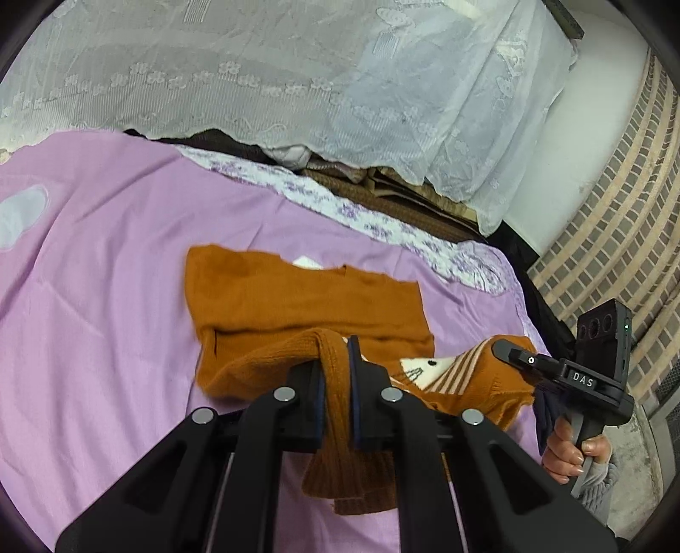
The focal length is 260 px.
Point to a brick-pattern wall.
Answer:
(629, 213)

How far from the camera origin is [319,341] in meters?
0.099

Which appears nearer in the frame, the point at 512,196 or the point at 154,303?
the point at 154,303

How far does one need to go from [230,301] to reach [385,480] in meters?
0.212

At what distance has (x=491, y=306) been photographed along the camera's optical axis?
535 millimetres

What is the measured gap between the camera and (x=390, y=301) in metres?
0.371

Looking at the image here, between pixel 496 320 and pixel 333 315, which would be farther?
pixel 496 320

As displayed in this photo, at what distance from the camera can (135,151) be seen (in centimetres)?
33.4

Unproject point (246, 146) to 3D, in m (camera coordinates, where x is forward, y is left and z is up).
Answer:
(0.541, 0.216, 0.317)

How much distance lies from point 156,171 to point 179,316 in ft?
0.987

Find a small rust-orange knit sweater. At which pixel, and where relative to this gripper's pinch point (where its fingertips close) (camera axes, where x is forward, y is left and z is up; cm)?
[298,298], offset (15.8, 4.3, 1.3)

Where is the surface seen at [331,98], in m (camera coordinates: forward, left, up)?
(0.490, 0.012, 0.410)

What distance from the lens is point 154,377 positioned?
0.164 m

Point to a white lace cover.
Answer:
(298, 77)

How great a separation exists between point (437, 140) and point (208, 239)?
1.872ft

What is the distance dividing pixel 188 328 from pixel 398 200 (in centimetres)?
64.4

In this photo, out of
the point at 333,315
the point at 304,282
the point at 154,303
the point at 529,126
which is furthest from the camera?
the point at 529,126

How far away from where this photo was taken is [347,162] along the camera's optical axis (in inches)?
23.60

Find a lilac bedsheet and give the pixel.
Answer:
[106, 277]

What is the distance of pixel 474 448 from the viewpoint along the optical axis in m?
0.050

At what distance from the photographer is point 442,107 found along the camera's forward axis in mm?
508
